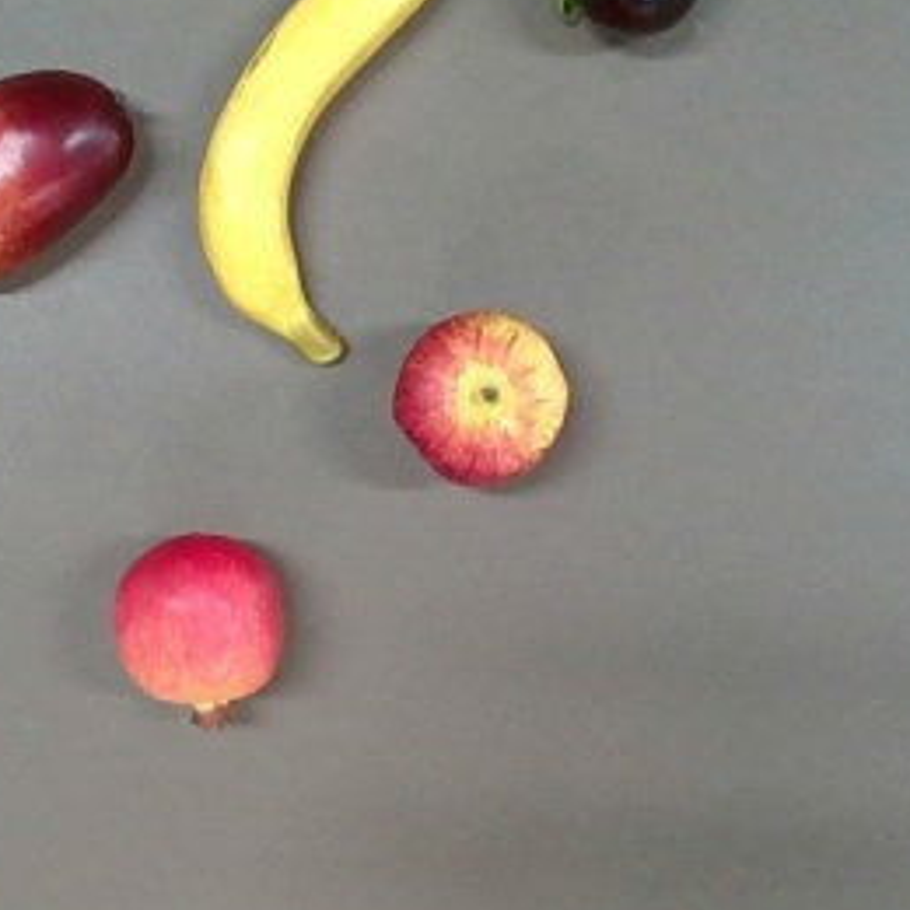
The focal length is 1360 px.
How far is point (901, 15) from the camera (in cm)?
59.0
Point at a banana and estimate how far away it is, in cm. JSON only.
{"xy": [292, 127], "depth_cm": 57.6}
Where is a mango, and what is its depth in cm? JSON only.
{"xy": [5, 180], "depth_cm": 56.8}
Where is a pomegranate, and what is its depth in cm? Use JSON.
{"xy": [201, 624], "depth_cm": 58.3}
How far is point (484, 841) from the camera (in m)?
0.66
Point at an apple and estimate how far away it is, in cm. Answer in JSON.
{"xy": [481, 400], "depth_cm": 56.6}
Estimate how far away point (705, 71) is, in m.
0.60
